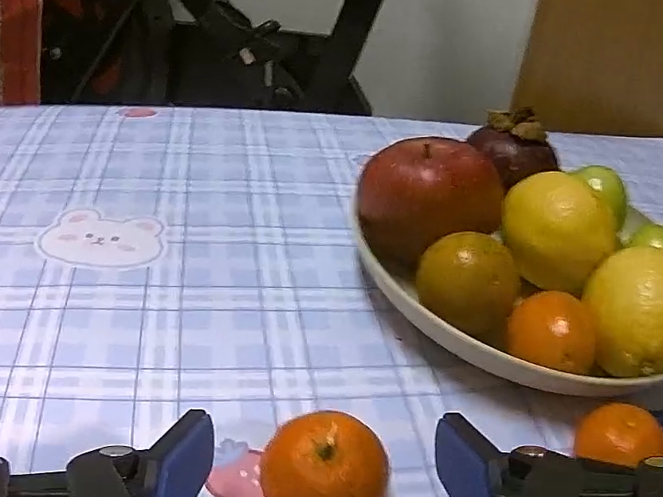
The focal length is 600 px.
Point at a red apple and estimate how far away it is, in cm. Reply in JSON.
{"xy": [422, 188], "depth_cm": 25.5}
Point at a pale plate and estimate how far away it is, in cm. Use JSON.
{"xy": [374, 267], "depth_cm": 25.0}
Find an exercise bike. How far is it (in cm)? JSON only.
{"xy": [113, 37], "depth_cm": 103.9}
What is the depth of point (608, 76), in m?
0.574
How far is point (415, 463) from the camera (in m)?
0.204
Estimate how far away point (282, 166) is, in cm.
36.9
